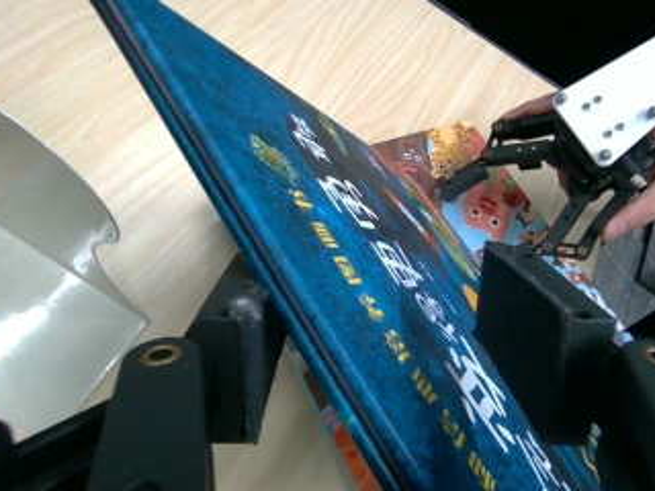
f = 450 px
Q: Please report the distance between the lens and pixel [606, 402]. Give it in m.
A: 0.07 m.
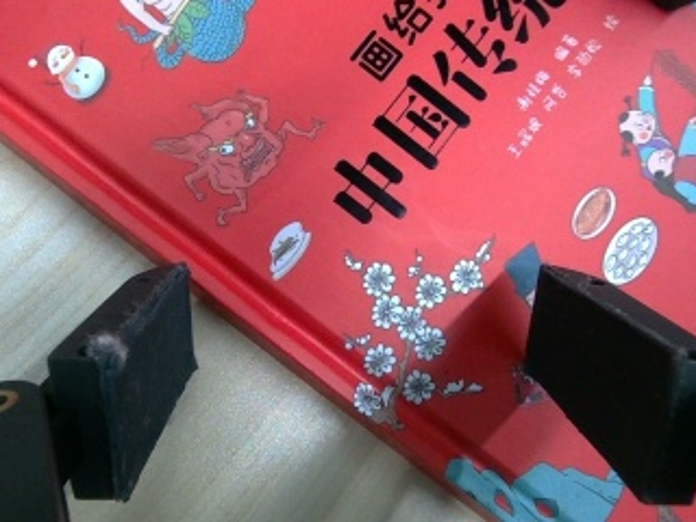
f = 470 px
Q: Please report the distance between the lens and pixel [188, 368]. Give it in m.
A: 0.08 m.
